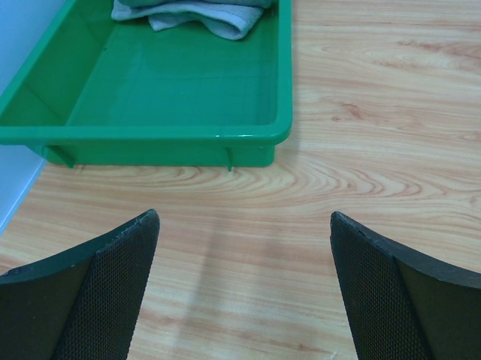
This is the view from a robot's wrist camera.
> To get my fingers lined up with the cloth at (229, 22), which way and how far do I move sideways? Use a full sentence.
Measured sideways from the fingers, the position of the cloth at (229, 22) is 0.7 in to the left.
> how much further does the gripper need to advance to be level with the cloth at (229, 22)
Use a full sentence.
The remaining forward travel before the fingers are even with the cloth at (229, 22) is 10.7 in.
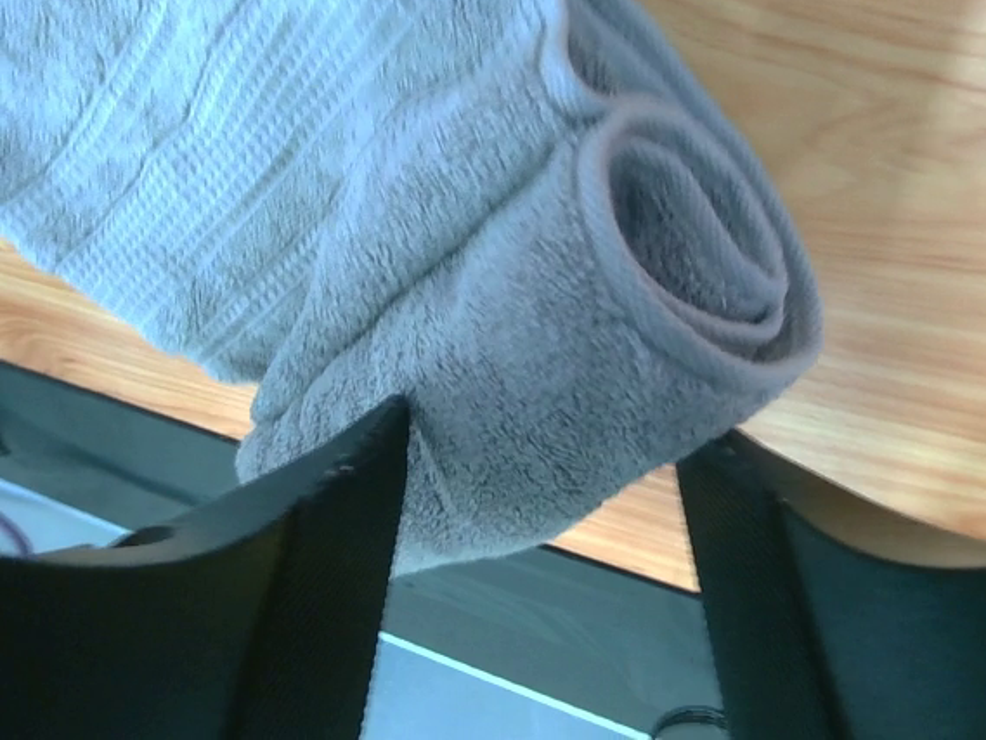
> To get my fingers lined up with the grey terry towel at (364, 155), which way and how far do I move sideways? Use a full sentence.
Measured sideways from the fingers, the position of the grey terry towel at (364, 155) is 1.5 in to the left.
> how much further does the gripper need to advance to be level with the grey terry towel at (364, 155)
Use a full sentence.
The remaining forward travel before the fingers are even with the grey terry towel at (364, 155) is 1.6 in.
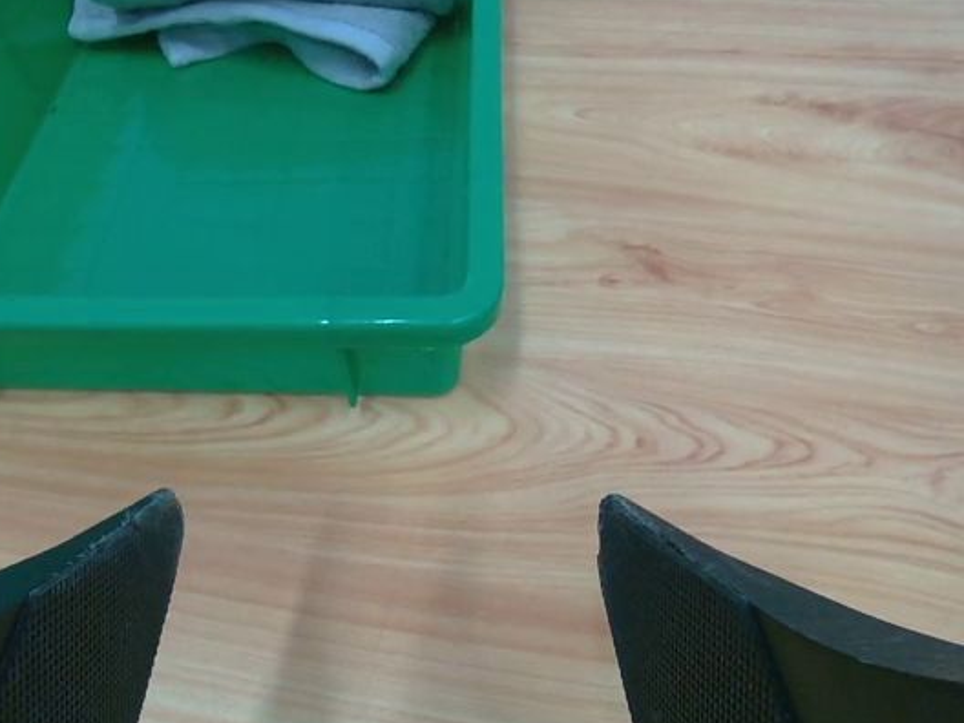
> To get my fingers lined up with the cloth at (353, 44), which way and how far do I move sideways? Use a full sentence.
Measured sideways from the fingers, the position of the cloth at (353, 44) is 0.7 in to the left.
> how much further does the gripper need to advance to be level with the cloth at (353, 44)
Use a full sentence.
The remaining forward travel before the fingers are even with the cloth at (353, 44) is 10.7 in.
